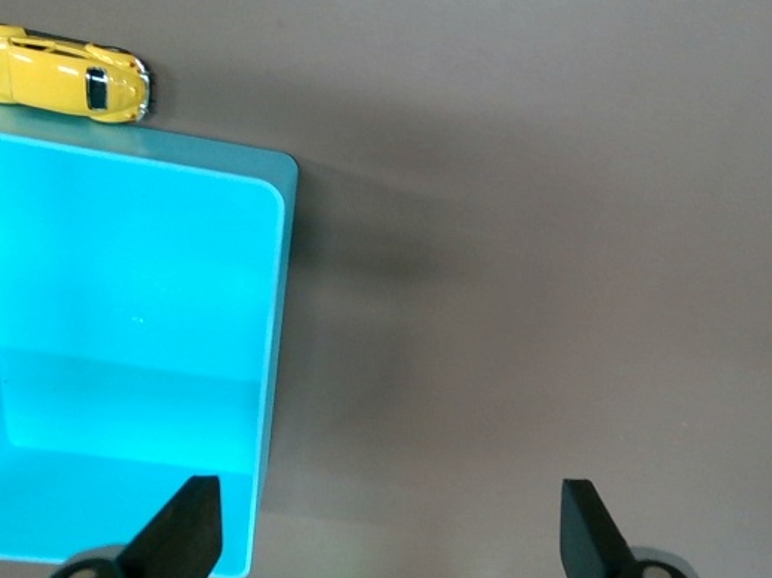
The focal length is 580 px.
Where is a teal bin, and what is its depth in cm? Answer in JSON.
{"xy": [119, 253], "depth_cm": 42.9}
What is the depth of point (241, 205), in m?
0.417
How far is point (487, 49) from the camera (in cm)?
38.0
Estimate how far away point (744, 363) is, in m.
0.498
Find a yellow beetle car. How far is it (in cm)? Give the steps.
Location: (17, 66)
Opposite edges: (47, 108), (60, 38)
Apparent size = sqrt((60 - 47)**2 + (108 - 38)**2) = 71 px
True size ~ 4.4 cm
Distance = focal length * true size / apparent size = 580 * 4.4 / 71 = 35.9 cm
